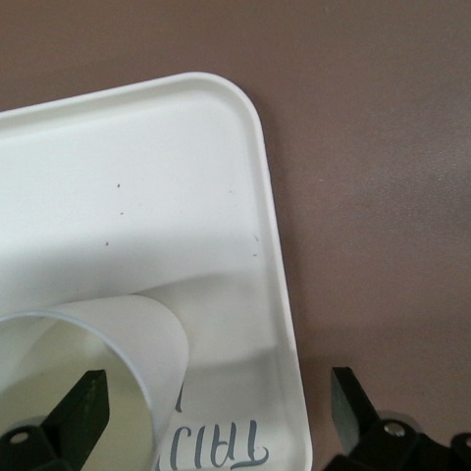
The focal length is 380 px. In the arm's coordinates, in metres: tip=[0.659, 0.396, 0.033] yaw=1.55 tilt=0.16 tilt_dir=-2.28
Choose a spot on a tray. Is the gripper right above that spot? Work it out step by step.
Tray: at (131, 188)
Spot straight below the gripper: (230, 352)
Gap right in the picture ≈ -0.051 m
Gap up in the picture ≈ 0.085 m
Picture right, in the arm's axes = (cos(yaw), sin(yaw)) = (cos(1.55), sin(1.55)) = (0.021, 1.000)
Picture up, in the arm's axes = (-sin(yaw), cos(yaw)) = (-1.000, 0.021)
Move = gap right × picture right + gap up × picture up = -0.051 × (0.021, 1.000) + 0.085 × (-1.000, 0.021) = (-0.086, -0.049) m
Target = tip + move = (0.659, 0.396) + (-0.086, -0.049) = (0.573, 0.347) m
Length of the move = √((-0.086)² + (-0.049)²) = 0.099 m
Lined up (within 0.02 m)? 0.099 ≥ 0.02, so no
